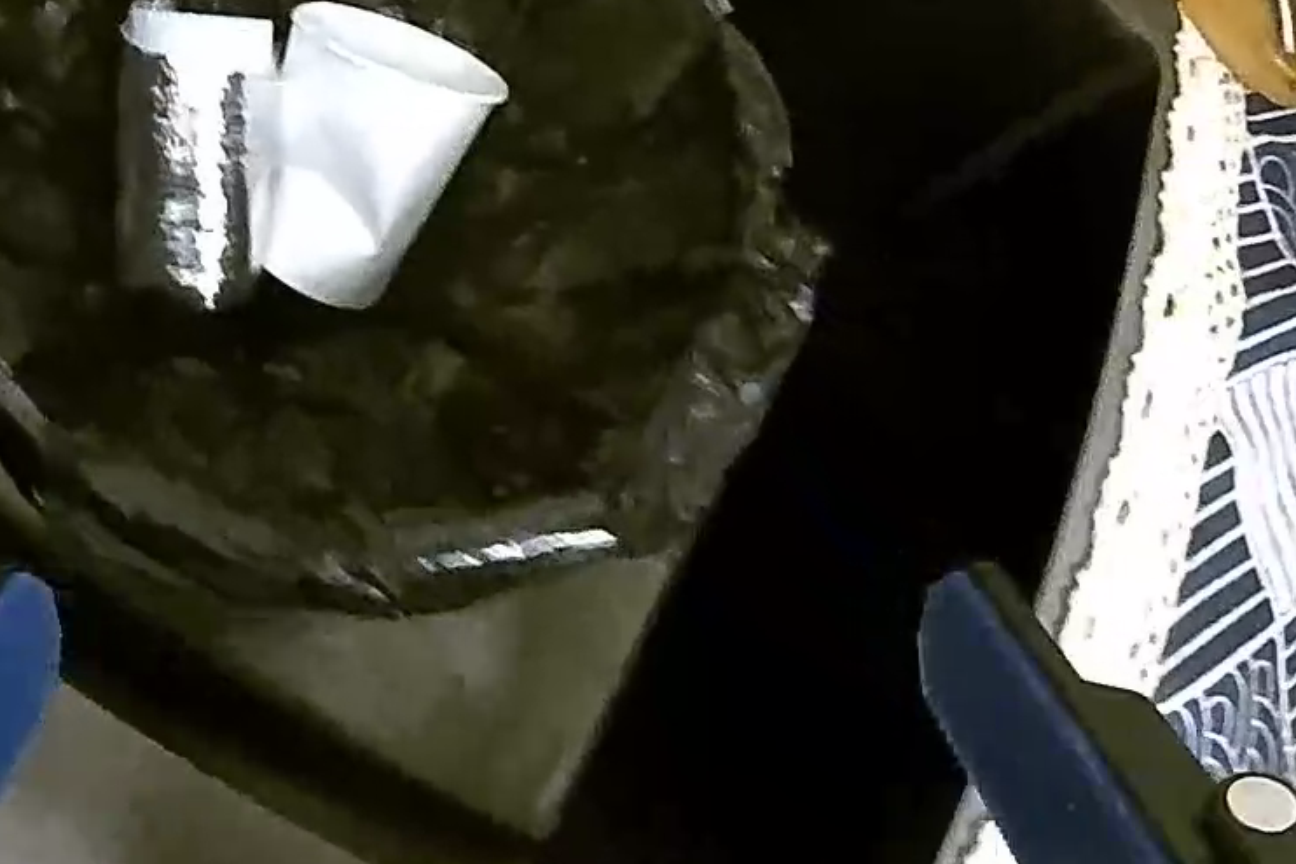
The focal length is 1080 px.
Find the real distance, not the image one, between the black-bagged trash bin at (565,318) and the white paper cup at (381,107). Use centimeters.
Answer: 9.0 cm
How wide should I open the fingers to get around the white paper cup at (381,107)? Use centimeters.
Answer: 6.1 cm
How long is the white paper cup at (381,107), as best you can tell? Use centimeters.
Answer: 9.7 cm
